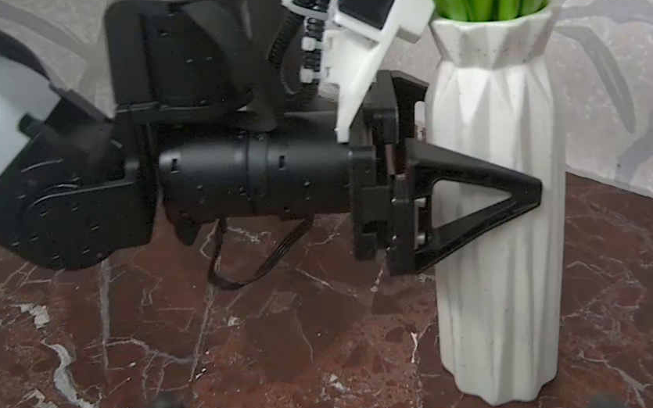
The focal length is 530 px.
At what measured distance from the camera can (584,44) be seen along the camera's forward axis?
53.3 centimetres

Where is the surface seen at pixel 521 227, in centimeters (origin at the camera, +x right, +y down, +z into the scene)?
(11.0, 1.1, 29.1)

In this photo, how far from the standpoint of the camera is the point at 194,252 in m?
0.561

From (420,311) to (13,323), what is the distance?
0.360 meters

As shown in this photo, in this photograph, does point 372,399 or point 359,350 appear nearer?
point 372,399

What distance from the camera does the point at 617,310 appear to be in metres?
0.406

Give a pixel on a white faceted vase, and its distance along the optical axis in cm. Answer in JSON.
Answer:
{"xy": [499, 309], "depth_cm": 31.8}

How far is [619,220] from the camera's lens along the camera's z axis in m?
0.486

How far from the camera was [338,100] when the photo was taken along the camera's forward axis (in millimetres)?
292

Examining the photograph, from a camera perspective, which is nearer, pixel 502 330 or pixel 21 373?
pixel 502 330

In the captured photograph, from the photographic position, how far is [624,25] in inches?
19.41

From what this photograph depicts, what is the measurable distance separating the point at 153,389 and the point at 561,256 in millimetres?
306

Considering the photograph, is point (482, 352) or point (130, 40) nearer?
point (130, 40)

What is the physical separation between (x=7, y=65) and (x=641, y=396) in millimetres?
416

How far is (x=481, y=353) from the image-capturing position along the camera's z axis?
0.342 m

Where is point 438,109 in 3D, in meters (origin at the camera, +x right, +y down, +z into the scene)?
(0.061, -0.048, 0.279)

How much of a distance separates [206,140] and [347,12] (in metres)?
0.101

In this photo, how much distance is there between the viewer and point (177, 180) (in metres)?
0.295
